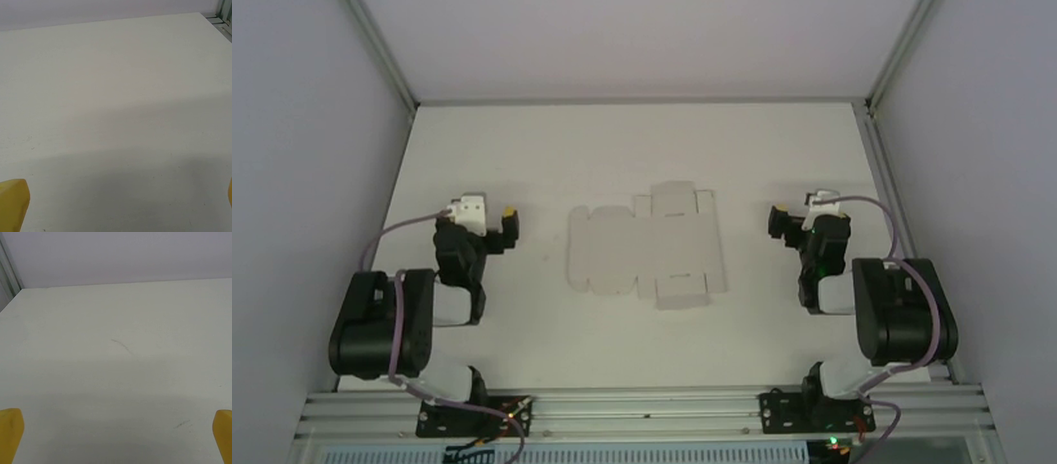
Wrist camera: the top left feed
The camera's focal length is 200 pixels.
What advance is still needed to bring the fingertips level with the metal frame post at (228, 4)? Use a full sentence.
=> Along the gripper's pointing direction, the metal frame post at (228, 4) lies ahead of the fingertips by 0.368m.
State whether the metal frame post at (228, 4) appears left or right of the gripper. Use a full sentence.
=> To grasp the metal frame post at (228, 4), the jaws have to slide right.
